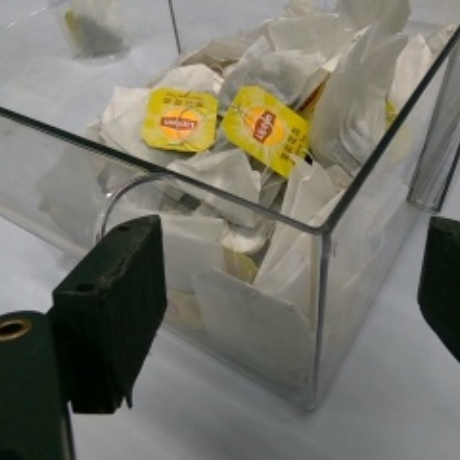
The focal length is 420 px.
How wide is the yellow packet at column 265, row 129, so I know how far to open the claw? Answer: Best guess: 3.2 cm.
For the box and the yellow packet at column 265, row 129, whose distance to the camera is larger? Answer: The yellow packet sits farther back.
